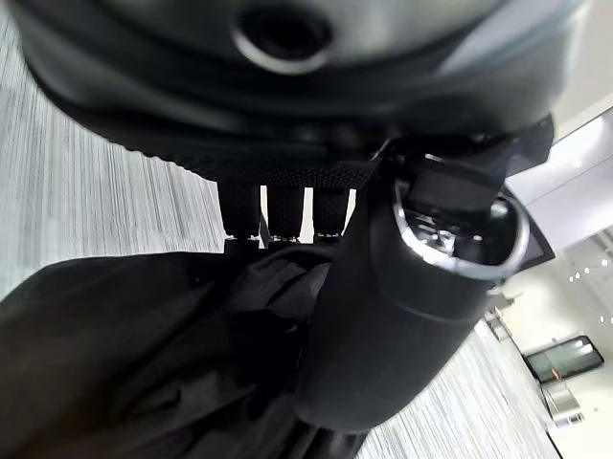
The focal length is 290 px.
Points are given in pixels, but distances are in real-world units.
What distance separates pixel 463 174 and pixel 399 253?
2.3 cm

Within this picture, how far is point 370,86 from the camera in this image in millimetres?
53

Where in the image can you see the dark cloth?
(144, 353)

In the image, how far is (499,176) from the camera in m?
0.068

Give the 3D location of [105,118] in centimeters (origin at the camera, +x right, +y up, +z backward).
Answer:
(-4.5, 2.6, -6.0)

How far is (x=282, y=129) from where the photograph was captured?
6.0cm

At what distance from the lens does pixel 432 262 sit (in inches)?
2.48

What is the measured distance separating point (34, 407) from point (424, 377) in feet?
0.388

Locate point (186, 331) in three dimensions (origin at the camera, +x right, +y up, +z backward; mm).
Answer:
(-51, -35, -112)

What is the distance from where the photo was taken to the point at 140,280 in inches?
4.85

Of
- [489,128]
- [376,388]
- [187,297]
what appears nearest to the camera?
[489,128]

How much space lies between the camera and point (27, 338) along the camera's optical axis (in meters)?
0.099

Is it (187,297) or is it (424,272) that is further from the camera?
(187,297)

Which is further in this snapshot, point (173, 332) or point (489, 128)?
point (173, 332)

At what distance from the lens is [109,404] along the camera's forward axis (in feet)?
0.308

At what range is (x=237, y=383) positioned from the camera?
4.11 inches

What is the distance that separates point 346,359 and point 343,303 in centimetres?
1.7

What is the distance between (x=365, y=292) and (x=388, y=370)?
0.084 ft
